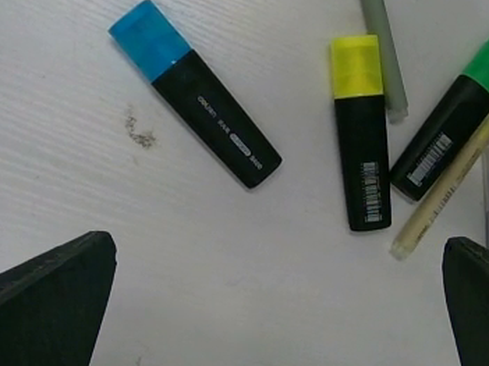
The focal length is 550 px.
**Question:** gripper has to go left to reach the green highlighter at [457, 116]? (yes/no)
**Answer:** no

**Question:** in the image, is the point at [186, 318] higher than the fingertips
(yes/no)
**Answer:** no

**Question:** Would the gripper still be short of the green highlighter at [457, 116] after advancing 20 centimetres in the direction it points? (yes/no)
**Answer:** no

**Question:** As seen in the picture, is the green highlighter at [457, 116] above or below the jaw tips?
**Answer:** above

